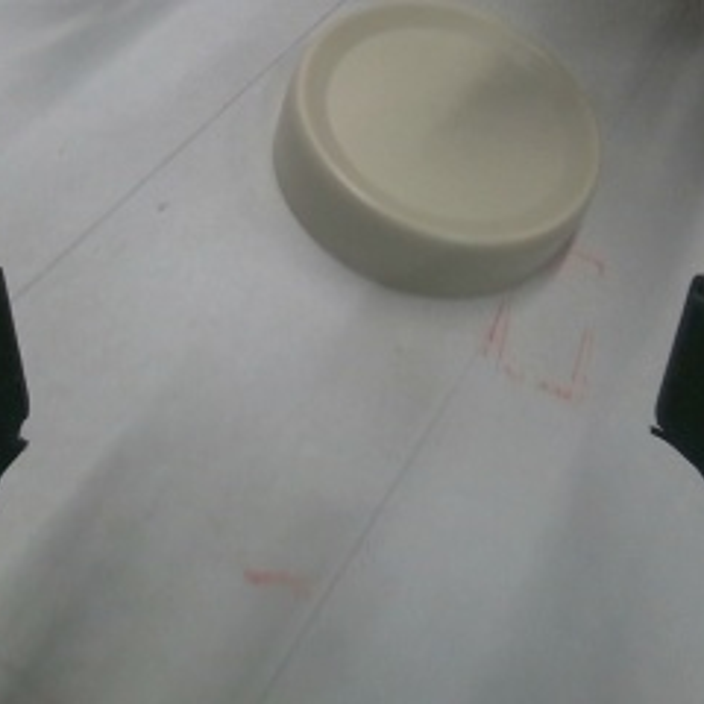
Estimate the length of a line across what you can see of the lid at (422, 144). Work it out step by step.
Real size ≈ 7.7 cm
Opposite edges: (287, 90), (584, 209)
Apparent size = √((584 - 287)² + (209 - 90)²) = 320 px
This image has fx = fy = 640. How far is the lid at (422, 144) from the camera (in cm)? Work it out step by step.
Depth = focal length × real size / apparent size = 640 × 7.7 / 320 = 15.4 cm
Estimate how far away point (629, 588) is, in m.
0.14
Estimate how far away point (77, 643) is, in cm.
11.7
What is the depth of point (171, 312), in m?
0.15
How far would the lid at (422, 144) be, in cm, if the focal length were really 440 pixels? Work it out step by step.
Depth = focal length × real size / apparent size = 440 × 7.7 / 320 = 10.6 cm
